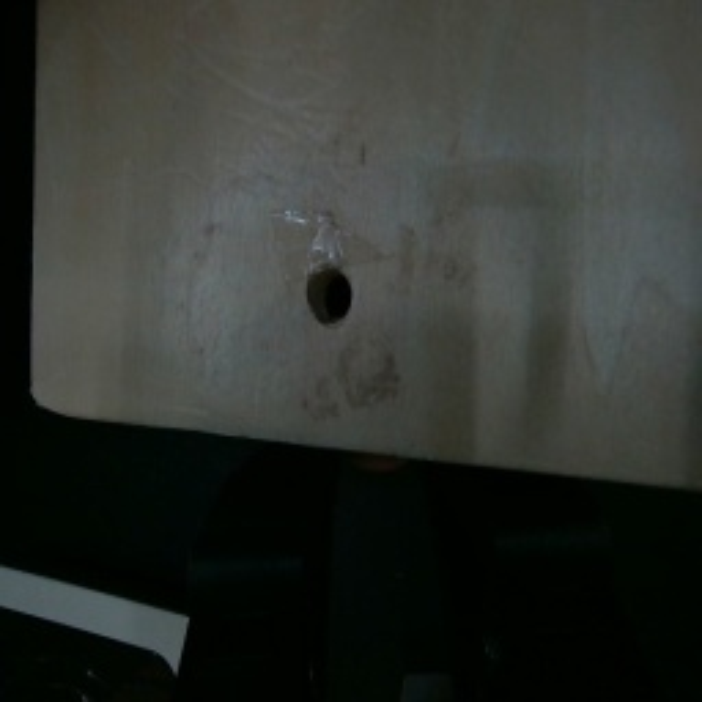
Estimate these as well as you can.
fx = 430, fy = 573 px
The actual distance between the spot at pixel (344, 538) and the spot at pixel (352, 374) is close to 0.109 metres.
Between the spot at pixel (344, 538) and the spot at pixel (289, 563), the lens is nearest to the spot at pixel (289, 563).
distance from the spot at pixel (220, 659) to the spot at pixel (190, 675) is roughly 0.005 metres
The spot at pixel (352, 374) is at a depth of 0.072 metres.
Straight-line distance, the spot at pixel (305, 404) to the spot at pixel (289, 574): 0.021 metres.
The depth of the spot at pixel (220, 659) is 0.067 metres.
